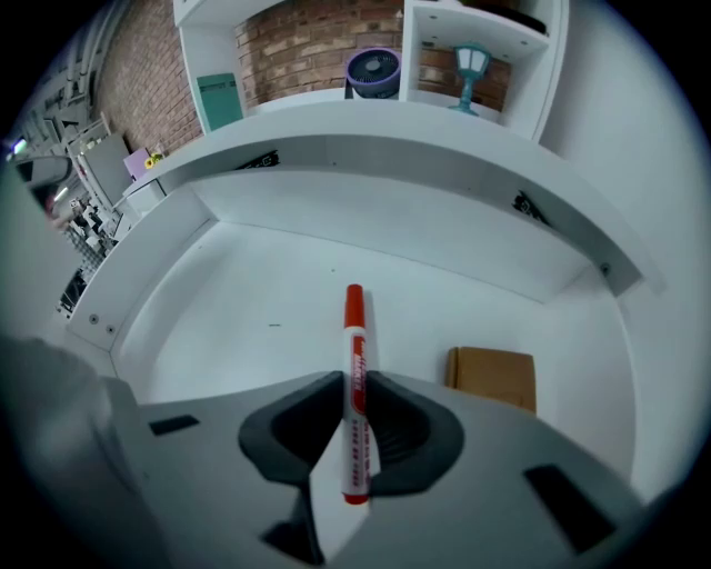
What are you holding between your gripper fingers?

A white marker with a red cap

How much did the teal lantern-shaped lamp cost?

I can't tell its price from the photo.

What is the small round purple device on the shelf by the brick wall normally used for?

Blowing air to cool people

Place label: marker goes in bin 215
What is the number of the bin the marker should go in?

215

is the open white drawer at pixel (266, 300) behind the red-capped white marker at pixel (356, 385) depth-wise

Yes

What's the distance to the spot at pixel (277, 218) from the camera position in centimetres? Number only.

18.3

